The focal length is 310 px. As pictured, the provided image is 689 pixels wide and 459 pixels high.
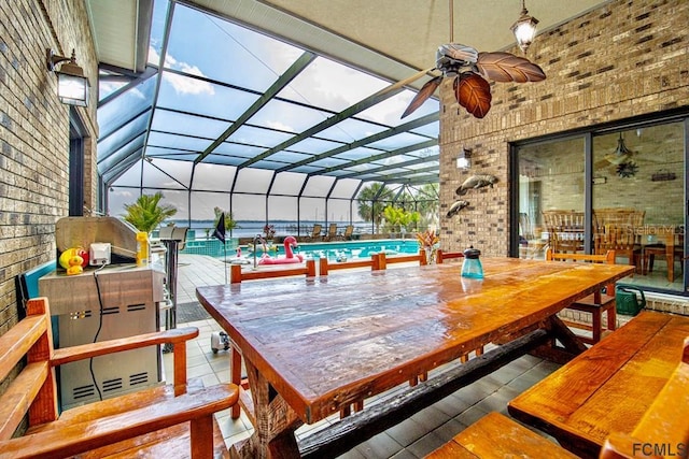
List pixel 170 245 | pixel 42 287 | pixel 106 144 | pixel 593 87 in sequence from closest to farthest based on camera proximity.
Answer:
pixel 42 287 → pixel 170 245 → pixel 593 87 → pixel 106 144

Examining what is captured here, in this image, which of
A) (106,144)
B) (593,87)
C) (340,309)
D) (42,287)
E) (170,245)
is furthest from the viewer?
(106,144)

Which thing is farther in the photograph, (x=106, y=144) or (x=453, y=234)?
(x=106, y=144)

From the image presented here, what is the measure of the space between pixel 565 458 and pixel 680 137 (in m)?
3.98

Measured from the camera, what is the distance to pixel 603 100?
11.6 feet

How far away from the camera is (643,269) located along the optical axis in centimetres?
380

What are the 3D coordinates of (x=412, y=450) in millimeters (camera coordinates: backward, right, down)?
(-1760, 383, 1243)

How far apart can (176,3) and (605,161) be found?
5395 mm

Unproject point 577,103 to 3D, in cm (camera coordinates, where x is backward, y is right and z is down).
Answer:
(-375, 278, -150)

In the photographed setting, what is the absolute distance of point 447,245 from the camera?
16.9 feet

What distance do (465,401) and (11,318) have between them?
2700mm

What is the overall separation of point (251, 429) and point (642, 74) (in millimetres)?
4882

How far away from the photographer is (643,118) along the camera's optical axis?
3361 millimetres

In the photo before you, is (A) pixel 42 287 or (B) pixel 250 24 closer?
(A) pixel 42 287

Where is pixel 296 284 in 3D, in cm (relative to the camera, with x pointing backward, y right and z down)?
(-193, -29, 34)

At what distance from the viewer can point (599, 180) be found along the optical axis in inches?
152

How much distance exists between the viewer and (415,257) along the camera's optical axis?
298 centimetres

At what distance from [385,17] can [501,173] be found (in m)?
2.55

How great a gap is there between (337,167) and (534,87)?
899 centimetres

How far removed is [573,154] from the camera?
13.3 feet

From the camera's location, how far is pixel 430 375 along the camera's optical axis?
2.60 meters

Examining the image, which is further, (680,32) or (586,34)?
(586,34)

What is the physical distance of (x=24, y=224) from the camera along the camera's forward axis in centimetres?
169
